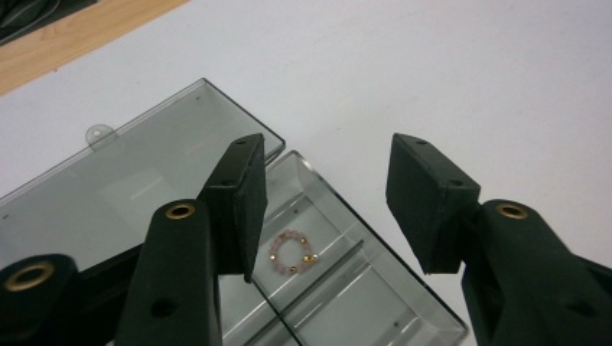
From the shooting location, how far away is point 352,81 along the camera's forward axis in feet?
0.859

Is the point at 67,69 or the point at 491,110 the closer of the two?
the point at 491,110

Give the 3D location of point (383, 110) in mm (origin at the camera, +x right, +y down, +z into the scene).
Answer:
(61, -50, 247)

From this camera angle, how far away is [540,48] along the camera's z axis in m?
0.272

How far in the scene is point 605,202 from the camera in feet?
0.676

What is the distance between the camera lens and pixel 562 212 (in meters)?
0.204

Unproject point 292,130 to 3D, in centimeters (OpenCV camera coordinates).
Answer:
(-1.1, -3.3, 24.1)

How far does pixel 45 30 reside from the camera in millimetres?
324

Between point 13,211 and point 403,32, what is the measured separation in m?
0.340

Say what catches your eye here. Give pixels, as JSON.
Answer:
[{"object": "clear compartment box", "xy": [376, 287]}, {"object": "bead bracelet", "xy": [290, 253]}]

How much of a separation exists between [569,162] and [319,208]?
0.595 feet

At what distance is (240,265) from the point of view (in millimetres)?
85

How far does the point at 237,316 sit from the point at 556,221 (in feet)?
0.687

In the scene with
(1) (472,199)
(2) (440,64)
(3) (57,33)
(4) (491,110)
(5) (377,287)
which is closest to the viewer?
(1) (472,199)

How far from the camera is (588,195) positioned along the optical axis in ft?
0.684

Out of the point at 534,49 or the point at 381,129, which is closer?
the point at 381,129

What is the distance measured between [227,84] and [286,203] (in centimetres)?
12.3

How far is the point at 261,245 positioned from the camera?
19.9 centimetres
